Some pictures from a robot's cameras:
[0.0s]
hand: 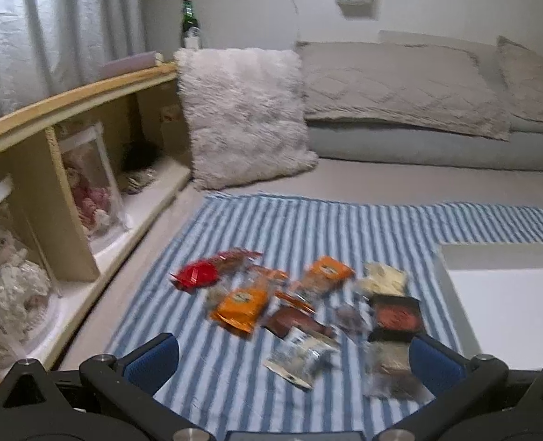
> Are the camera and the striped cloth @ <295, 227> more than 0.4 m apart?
yes
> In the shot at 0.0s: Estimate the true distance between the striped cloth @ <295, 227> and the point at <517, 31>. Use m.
1.370
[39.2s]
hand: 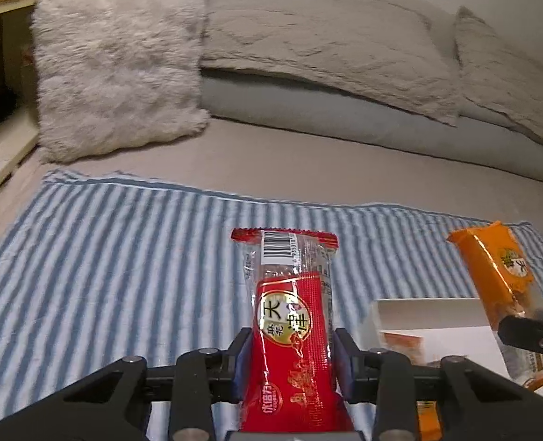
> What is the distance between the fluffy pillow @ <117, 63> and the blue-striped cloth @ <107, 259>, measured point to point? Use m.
0.353
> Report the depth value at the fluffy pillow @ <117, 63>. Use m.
0.516
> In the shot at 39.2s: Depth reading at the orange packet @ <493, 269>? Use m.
0.188
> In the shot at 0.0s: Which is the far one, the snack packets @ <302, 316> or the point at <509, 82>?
point at <509, 82>
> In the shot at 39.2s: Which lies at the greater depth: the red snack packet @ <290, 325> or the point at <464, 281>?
point at <464, 281>
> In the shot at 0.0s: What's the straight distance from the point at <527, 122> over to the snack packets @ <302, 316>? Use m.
1.095
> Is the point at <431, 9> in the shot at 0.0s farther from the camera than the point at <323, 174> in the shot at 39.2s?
yes
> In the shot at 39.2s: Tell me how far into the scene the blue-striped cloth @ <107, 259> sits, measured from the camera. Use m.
0.380
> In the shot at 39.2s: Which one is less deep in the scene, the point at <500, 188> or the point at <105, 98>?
point at <105, 98>
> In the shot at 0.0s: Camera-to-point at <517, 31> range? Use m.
1.053
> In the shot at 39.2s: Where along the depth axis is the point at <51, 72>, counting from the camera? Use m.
0.470
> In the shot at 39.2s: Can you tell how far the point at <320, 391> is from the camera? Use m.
0.118
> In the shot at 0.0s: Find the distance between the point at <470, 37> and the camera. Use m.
1.131
